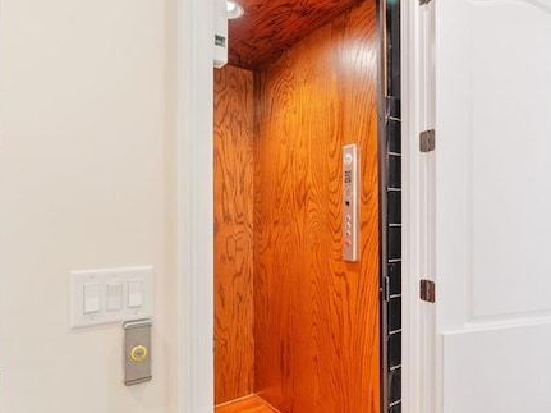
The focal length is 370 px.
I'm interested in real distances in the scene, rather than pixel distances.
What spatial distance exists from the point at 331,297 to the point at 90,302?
1.47m

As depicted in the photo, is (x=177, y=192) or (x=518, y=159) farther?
(x=518, y=159)

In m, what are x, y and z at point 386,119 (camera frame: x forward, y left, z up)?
(1.66, -0.51, 0.39)

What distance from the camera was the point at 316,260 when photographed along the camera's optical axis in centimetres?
223

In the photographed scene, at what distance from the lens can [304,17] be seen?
2143 mm

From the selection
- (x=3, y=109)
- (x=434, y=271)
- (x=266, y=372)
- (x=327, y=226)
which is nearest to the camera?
(x=3, y=109)

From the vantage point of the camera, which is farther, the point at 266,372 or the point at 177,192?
the point at 266,372

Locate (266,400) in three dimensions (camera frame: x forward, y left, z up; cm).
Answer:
(270, 5, -142)

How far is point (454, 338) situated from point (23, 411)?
1.29 m

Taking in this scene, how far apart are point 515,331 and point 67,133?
1661 millimetres

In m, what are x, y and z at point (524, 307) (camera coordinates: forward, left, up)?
(1.44, -1.05, -0.42)

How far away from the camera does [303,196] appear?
235cm

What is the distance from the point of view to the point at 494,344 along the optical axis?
1383mm

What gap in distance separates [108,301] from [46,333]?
0.12m

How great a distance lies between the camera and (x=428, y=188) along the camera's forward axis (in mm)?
1391

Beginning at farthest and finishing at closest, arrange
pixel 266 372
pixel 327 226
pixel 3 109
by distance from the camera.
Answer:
1. pixel 266 372
2. pixel 327 226
3. pixel 3 109

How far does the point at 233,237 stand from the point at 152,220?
6.27ft

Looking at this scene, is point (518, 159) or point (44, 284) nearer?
point (44, 284)

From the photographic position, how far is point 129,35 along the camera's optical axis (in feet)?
2.99

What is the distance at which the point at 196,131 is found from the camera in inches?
35.8

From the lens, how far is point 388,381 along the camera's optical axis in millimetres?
1620

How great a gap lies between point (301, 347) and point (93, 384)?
1.68m

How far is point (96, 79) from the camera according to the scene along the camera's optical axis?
2.88ft
